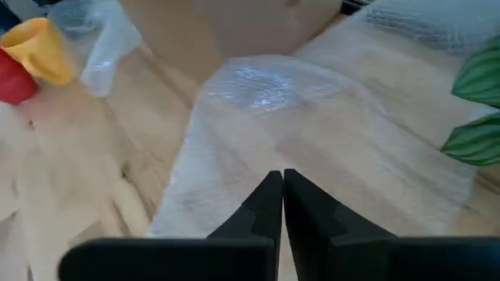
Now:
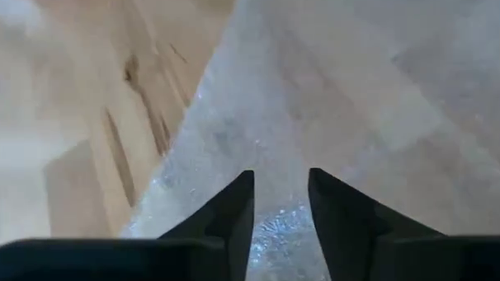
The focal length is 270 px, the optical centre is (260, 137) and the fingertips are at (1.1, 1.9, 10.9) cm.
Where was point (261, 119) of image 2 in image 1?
[209, 188]
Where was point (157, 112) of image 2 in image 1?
[146, 195]
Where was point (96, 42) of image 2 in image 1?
[98, 154]
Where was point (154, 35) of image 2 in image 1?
[139, 146]
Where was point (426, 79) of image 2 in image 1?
[291, 156]
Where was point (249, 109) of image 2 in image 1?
[201, 183]
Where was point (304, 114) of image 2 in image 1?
[230, 182]
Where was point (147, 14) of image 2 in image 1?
[132, 133]
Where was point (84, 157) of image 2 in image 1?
[98, 232]
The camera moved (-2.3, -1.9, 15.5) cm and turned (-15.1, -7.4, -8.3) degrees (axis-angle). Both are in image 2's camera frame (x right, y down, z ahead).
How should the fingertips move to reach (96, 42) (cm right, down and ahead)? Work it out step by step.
In image 1: (98, 154)
Lens distortion: small
Corrected for the turn = (98, 154) rotated by (15.1, 7.4, 8.3) degrees = (143, 63)
Parallax in x = 143 - 96 = 47 px
Pixels from centre = 143 - 260 = -117 px
Depth = (focal length * move right - pixels from centre * move ahead) / parallax = (270 * (-2.3) - (-117) * 15.5) / 47 = (-621 - (-1813.5)) / 47 = 1192.5 / 47 = 25.4 cm
Right of the camera ~ -15.6 cm
Down from the camera ~ -9.0 cm
From the fingertips = (right, down, depth) - fingertips = (-15.6, -9.0, 25.4) - (1.1, 1.9, 10.9) = (-16.7, -10.9, 14.5) cm
Between the fingers? no
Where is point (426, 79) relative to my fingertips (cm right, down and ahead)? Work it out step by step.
In image 1: (291, 156)
Lens distortion: small
Corrected for the turn = (291, 156) rotated by (15.1, 7.4, 8.3) degrees = (330, 91)
Parallax in x = 330 - 426 = -96 px
Pixels from centre = 330 - 260 = 70 px
Depth = (focal length * move right - pixels from centre * move ahead) / parallax = (270 * (-2.3) - 70 * 15.5) / (-96) = (-621 - 1085) / (-96) = -1706 / (-96) = 17.8 cm
Right of the camera ~ 11.2 cm
Down from the camera ~ -3.8 cm
From the fingertips = (right, down, depth) - fingertips = (11.2, -3.8, 17.8) - (1.1, 1.9, 10.9) = (10.1, -5.7, 6.9) cm
Between the fingers? no
